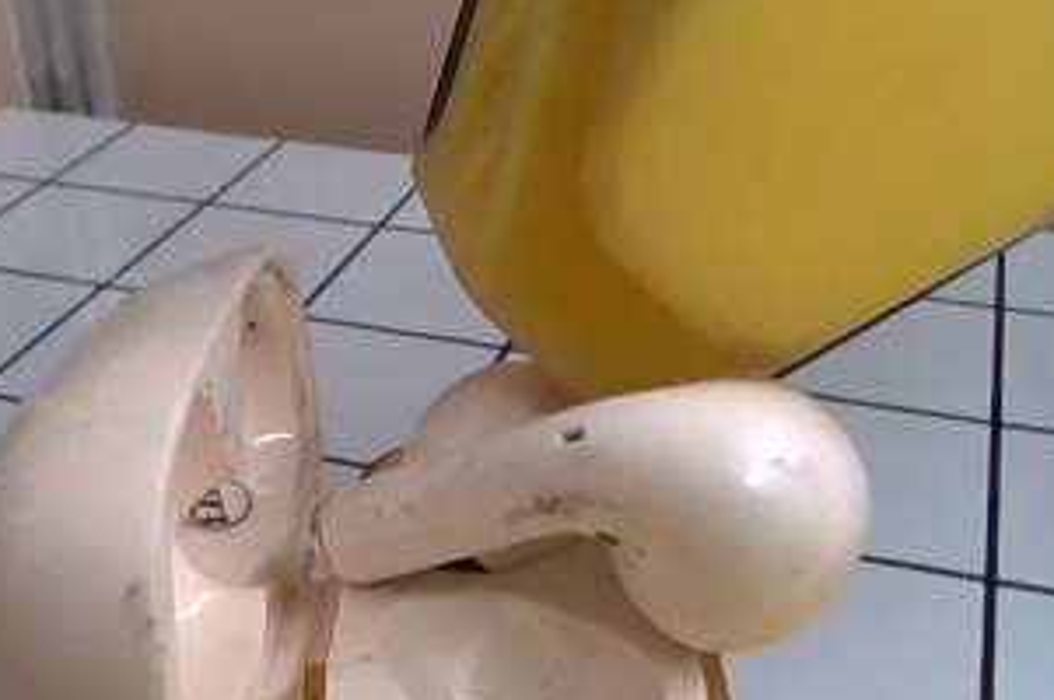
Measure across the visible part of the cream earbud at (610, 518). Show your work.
Physical size: about 3.3 cm
Opposite edges: (320, 518), (866, 518)
Size in pixels = 866 - 320 = 546 px
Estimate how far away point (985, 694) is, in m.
0.410
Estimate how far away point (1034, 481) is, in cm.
50.4
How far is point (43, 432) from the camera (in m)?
0.075
